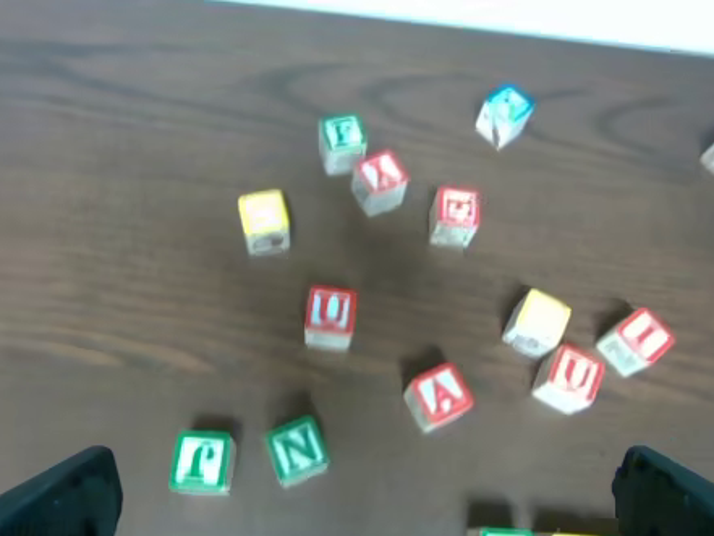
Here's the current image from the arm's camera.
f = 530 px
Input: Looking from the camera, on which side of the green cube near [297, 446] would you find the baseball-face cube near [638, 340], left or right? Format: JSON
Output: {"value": "right"}
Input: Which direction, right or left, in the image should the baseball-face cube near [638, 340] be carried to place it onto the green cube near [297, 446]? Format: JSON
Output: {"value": "left"}
